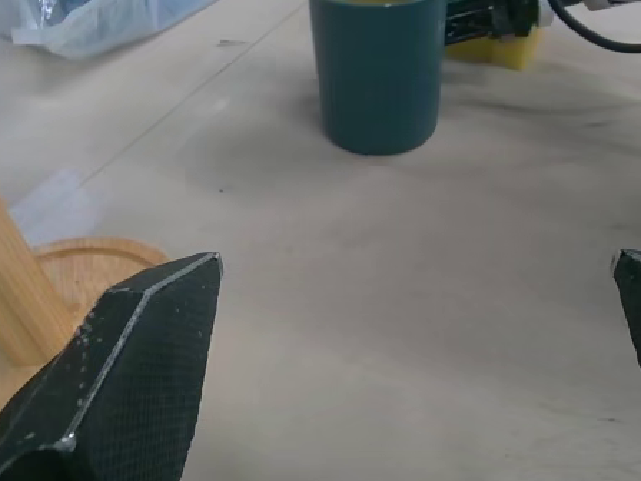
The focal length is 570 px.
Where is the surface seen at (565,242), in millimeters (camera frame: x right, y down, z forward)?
(124, 1, 276)

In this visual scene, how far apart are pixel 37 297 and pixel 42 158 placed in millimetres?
168

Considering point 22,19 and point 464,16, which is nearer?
point 464,16

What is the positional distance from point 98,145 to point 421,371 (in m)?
0.263

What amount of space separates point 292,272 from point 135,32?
12.40 inches

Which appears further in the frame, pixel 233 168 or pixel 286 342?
pixel 233 168

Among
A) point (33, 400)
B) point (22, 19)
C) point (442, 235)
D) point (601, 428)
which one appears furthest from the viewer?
point (22, 19)

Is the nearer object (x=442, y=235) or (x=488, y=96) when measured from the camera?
(x=442, y=235)

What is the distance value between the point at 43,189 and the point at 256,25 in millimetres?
248

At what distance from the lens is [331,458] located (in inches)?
8.04

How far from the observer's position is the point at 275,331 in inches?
9.89

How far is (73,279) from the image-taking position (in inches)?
10.58

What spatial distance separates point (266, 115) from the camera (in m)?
0.389

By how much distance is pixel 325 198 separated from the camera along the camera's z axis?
0.319 metres

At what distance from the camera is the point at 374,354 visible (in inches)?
9.33

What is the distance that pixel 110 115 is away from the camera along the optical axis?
403 mm

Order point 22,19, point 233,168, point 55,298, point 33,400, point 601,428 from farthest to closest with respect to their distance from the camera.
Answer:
1. point 22,19
2. point 233,168
3. point 55,298
4. point 601,428
5. point 33,400

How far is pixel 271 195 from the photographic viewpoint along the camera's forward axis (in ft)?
1.065

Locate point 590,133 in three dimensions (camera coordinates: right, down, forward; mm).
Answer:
(169, -67, 340)

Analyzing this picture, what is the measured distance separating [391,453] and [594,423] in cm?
7.8

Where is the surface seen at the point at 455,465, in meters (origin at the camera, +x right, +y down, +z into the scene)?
(0.048, 0.081, 0.198)

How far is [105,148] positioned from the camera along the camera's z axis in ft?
1.224

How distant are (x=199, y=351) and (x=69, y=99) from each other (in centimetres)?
38.7
